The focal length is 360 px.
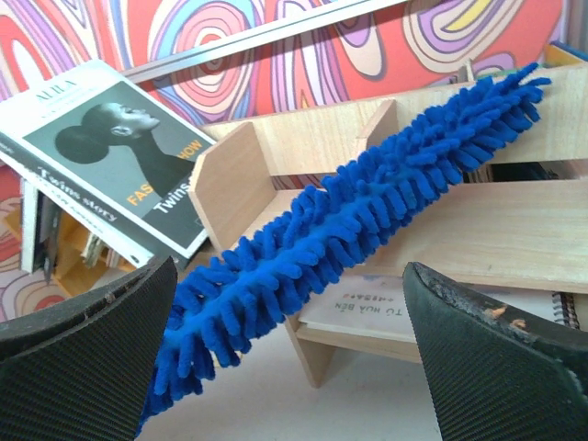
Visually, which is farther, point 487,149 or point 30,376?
point 487,149

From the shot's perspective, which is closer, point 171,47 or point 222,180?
point 222,180

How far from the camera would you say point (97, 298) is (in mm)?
97

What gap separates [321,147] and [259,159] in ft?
0.291

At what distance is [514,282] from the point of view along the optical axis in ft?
0.920

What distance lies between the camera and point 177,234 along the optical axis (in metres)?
0.409

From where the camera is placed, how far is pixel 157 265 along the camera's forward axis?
13.1 centimetres

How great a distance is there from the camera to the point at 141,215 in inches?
15.88

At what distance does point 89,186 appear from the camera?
0.395 m

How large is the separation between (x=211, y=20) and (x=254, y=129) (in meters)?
0.371

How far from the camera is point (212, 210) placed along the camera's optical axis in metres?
0.412

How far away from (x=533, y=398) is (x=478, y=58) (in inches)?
27.91

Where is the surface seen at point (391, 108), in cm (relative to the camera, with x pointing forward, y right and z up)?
(36.4, 9.9, 11.6)

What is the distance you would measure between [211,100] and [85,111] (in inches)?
15.19

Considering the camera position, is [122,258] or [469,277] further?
[122,258]

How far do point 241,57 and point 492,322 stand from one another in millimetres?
753

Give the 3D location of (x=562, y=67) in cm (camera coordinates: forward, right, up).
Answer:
(30.1, 22.5, 13.1)

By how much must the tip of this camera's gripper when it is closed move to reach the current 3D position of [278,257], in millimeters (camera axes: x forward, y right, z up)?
(69, -7, -3)

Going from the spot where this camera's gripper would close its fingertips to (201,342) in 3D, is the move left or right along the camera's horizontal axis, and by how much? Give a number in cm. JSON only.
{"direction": "left", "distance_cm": 4.8}

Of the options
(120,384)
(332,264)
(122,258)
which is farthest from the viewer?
(122,258)

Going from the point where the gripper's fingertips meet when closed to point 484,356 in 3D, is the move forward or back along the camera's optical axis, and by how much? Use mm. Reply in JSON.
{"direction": "back", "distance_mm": 62}

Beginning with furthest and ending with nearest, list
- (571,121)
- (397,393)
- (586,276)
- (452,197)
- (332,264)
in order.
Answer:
(397,393) → (452,197) → (571,121) → (586,276) → (332,264)

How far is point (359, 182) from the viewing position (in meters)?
0.240

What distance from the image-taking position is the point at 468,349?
96 millimetres

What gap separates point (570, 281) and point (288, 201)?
322 mm

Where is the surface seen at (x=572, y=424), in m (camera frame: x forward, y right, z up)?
(0.064, 0.049, -0.035)

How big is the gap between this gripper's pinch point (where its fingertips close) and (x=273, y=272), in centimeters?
6.2
